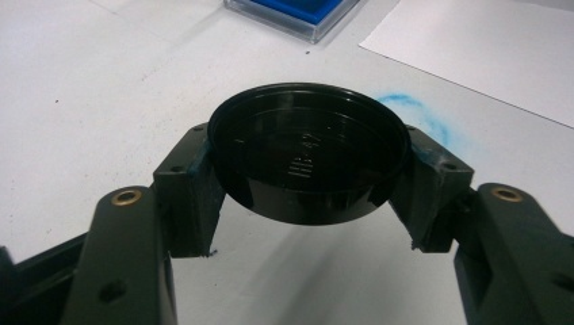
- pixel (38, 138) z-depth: 17.4 centimetres
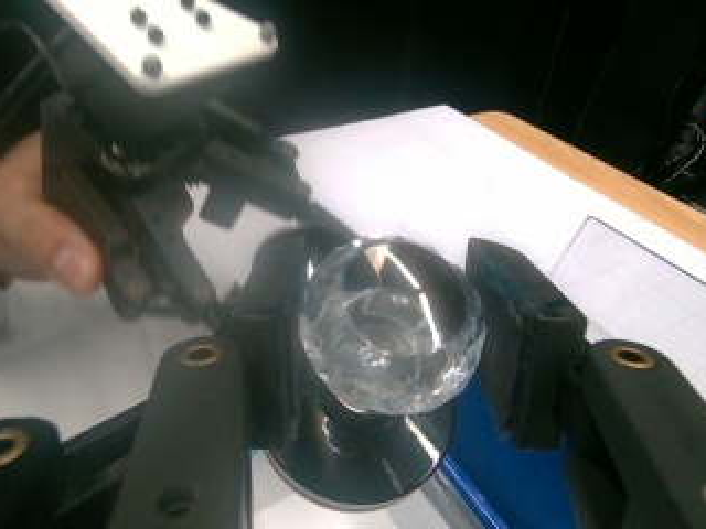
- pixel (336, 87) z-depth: 120.1 centimetres
